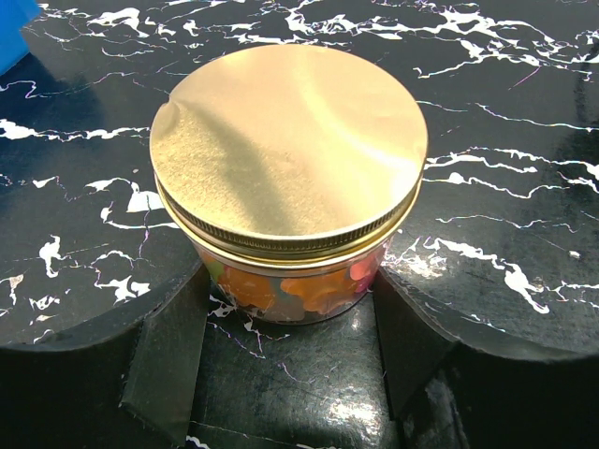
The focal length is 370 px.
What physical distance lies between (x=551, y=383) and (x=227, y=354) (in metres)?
0.12

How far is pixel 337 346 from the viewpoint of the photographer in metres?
0.14

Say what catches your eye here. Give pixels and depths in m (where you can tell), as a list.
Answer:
- round clear glass jar [291,282]
- shiny gold metal lid [285,144]: 0.099 m

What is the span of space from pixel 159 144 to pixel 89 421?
0.223ft

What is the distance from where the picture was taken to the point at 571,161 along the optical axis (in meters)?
0.18

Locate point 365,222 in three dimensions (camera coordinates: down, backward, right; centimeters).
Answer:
(-0.1, -8.8, 1.5)

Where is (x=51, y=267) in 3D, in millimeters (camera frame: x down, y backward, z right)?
(18, -167, -115)

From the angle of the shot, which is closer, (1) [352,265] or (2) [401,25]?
(1) [352,265]

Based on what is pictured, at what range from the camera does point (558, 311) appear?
14.3 cm

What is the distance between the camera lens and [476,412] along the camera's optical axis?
0.07m

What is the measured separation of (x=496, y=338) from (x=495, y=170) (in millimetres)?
131

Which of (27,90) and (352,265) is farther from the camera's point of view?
(27,90)

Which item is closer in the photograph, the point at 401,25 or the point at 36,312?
the point at 36,312

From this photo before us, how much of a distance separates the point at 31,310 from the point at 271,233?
0.14 m

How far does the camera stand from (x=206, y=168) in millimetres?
95

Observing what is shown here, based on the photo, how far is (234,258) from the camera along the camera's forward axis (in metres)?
0.10

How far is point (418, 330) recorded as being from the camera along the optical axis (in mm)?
92

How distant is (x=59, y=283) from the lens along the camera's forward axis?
6.37 inches
